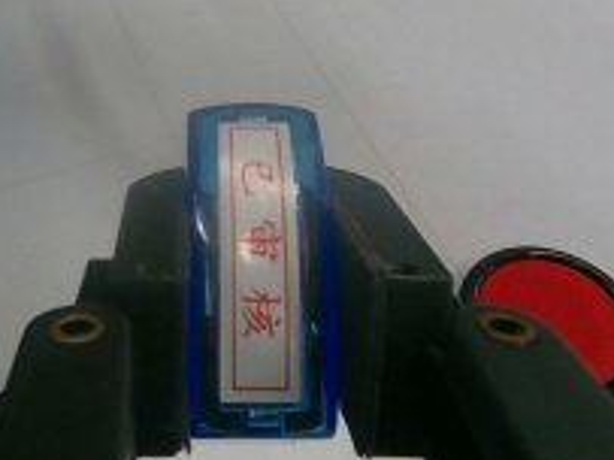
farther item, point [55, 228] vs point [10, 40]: point [10, 40]
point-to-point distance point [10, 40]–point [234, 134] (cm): 34
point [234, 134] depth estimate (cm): 9
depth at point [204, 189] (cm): 9
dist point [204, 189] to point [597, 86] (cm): 34
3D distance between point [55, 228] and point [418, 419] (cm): 25
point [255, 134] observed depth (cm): 9
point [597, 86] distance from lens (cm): 37
